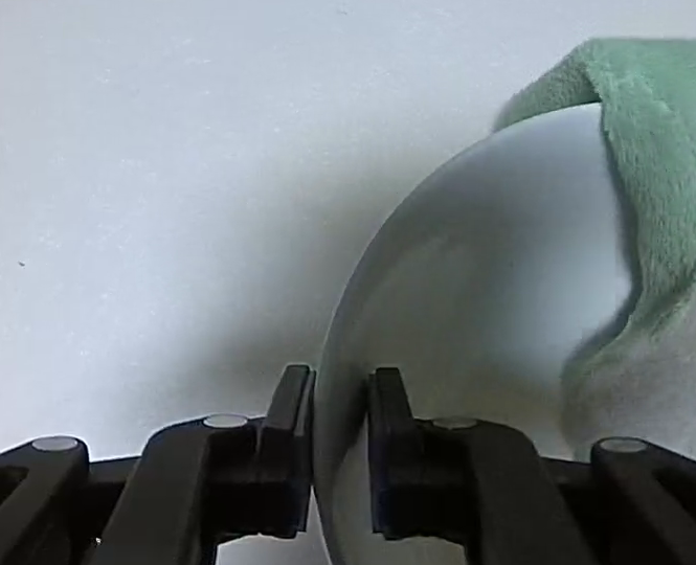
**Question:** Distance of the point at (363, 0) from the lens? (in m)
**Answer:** The point at (363, 0) sits about 0.287 m away.

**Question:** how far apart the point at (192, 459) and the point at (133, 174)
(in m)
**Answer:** It comes to 0.173 m.

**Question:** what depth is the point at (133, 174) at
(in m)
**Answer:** Around 0.250 m.

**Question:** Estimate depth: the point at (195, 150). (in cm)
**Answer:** Maybe 25.4 cm.

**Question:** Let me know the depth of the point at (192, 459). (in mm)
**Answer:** About 95 mm from the camera.

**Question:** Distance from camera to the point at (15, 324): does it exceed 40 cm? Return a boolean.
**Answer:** False

